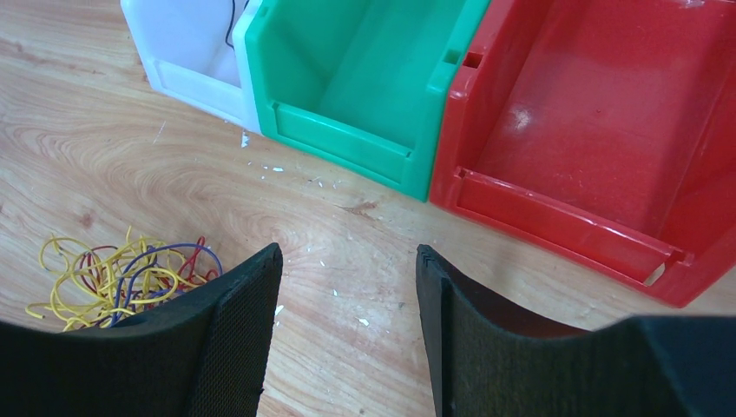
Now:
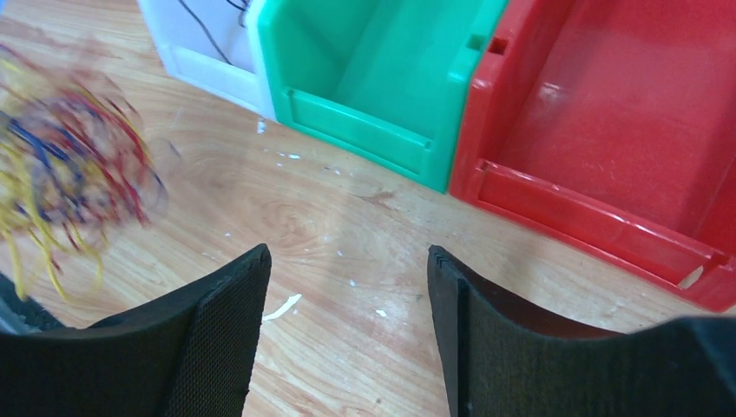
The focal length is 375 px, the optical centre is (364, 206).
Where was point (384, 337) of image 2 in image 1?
[367, 346]
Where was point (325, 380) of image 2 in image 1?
[308, 393]
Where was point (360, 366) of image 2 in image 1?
[343, 376]
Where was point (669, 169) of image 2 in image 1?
[632, 178]
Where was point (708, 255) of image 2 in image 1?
[668, 253]
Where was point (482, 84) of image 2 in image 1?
[458, 95]
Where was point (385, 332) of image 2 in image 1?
[368, 341]
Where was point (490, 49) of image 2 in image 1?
[466, 63]
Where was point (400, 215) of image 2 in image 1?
[382, 224]
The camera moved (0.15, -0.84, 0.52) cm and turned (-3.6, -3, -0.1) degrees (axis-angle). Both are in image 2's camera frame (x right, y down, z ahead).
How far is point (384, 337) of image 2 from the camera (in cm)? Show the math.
In image 1: (367, 346)
Lens distortion: small
With the camera's turn undone = (367, 346) rotated by (3.6, 3, 0.1) degrees = (386, 320)
Shift in y = 320 − 337 = -17 px
Pixels from centre = 320 − 206 = 114 px
Depth = (focal length × move down − pixels from centre × move ahead) ÷ shift = (375 × (-0.84) − 114 × 0.52) ÷ (-17) = (-315 − 59.28) ÷ (-17) = -374.28 ÷ (-17) = 22.0 cm
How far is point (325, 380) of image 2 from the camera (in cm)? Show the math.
In image 1: (308, 393)
Lens distortion: small
With the camera's turn undone = (308, 393) rotated by (3.6, 3, 0.1) degrees = (329, 363)
Shift in y = 363 − 380 = -17 px
Pixels from centre = 363 − 206 = 157 px
Depth = (focal length × move down − pixels from centre × move ahead) ÷ shift = (375 × (-0.84) − 157 × 0.52) ÷ (-17) = (-315 − 81.64) ÷ (-17) = -396.64 ÷ (-17) = 23.3 cm
